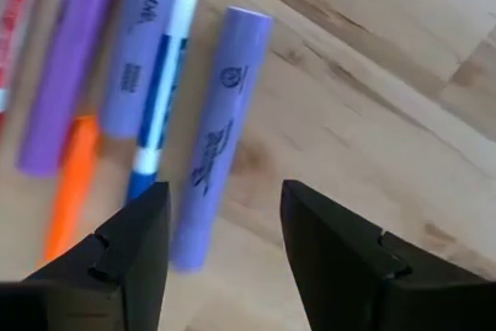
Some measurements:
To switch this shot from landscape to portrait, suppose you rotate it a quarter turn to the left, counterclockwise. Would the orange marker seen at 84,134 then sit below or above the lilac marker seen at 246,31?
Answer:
below
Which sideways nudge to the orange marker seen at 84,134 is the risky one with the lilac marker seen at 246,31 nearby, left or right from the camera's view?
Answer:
right
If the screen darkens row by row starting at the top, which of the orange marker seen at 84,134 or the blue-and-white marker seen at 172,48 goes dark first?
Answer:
the blue-and-white marker
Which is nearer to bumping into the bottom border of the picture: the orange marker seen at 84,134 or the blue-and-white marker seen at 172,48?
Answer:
the orange marker
